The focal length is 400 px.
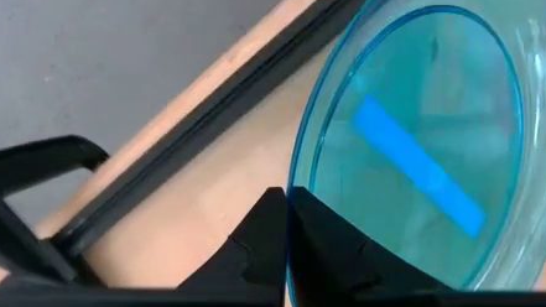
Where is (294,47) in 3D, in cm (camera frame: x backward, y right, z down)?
(-21.0, 1.1, -5.6)

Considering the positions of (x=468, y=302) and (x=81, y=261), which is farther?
(x=81, y=261)

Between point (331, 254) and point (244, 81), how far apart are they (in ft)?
0.524

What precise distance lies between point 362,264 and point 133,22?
2.969 feet

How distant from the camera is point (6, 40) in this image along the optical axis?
36.25 inches

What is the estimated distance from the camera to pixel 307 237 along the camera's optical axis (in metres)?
0.081

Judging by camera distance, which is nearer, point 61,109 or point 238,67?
point 238,67

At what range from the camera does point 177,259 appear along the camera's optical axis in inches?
9.97

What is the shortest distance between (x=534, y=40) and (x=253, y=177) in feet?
0.527

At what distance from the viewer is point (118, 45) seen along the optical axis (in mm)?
872

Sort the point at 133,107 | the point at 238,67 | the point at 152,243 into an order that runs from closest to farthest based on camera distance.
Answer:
the point at 238,67 < the point at 152,243 < the point at 133,107

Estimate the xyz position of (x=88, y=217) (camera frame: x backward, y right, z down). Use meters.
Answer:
(-0.238, -0.112, 0.039)

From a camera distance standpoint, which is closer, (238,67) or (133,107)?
(238,67)

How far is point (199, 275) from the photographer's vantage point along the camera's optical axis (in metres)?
0.062

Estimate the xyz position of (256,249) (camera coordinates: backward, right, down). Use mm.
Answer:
(-70, -3, 17)

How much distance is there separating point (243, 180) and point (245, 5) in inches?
25.47

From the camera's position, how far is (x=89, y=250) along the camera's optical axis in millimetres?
258

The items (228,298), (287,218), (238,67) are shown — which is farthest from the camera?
(238,67)

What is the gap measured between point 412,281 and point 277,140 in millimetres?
172

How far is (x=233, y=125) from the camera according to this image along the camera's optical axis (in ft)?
0.762

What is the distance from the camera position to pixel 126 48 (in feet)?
2.847

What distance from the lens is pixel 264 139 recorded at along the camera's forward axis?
232 millimetres

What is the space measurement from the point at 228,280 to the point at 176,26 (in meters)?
0.849
